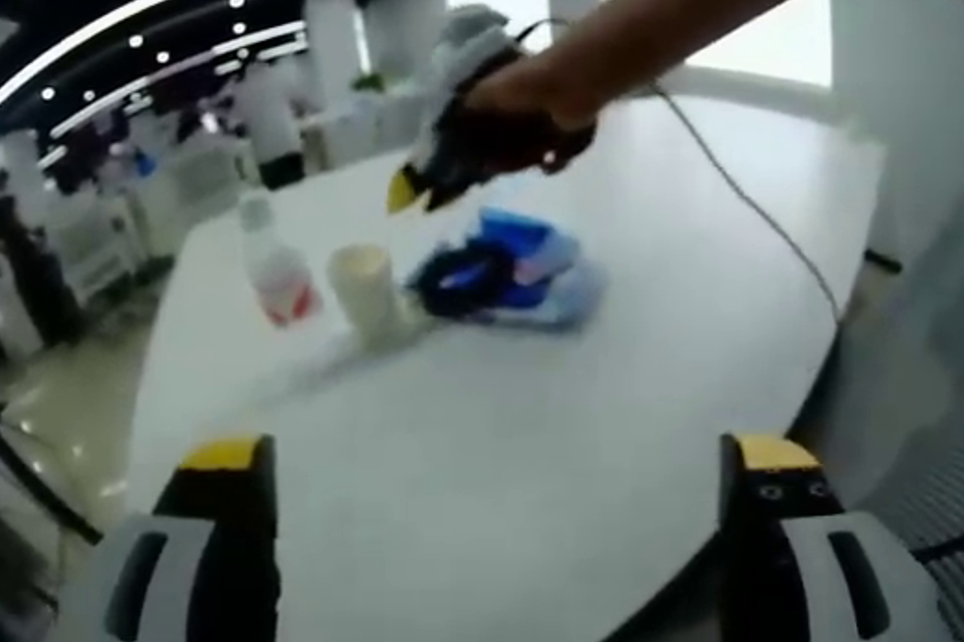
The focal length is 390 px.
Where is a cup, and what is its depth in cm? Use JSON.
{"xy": [358, 268], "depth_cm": 34.7}
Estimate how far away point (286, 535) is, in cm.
20.3
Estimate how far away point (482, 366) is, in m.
0.34
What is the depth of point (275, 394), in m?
0.33
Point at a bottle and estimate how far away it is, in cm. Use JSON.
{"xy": [277, 268], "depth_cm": 29.5}
